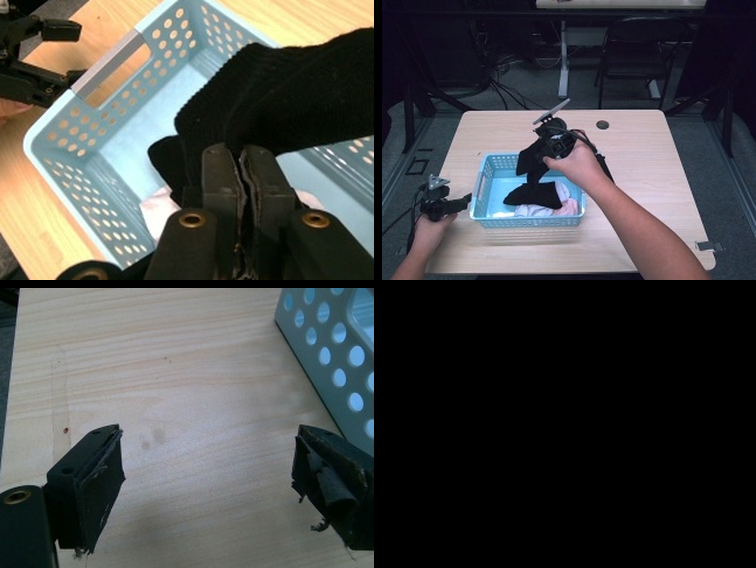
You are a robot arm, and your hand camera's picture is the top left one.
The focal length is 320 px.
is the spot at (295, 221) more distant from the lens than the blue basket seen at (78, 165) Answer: no
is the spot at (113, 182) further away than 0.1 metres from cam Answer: yes
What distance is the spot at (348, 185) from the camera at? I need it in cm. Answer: 28.3 centimetres.
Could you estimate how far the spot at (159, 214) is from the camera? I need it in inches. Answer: That's 11.1 inches.
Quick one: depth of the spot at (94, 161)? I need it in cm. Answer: It's roughly 35.2 centimetres from the lens.
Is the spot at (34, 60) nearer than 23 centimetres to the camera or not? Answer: no
